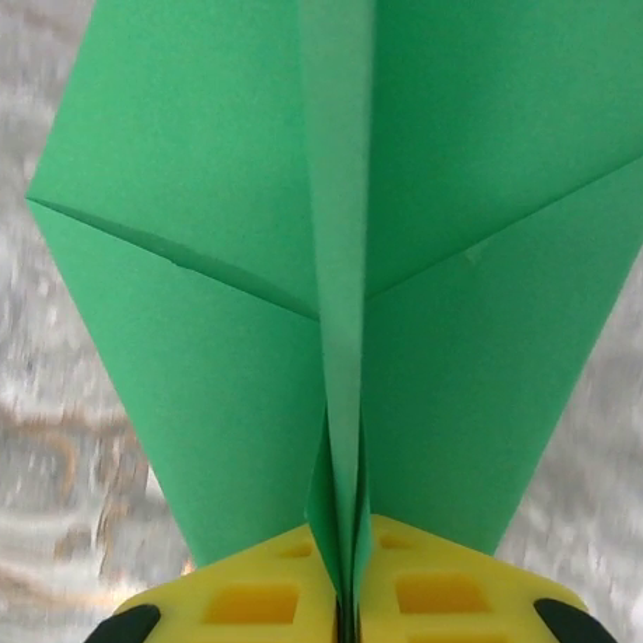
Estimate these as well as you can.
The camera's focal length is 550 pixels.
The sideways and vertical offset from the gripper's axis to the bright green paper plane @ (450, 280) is 2.0 centimeters to the right and 3.8 centimeters up.
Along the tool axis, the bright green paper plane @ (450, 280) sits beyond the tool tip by 2.7 centimeters.
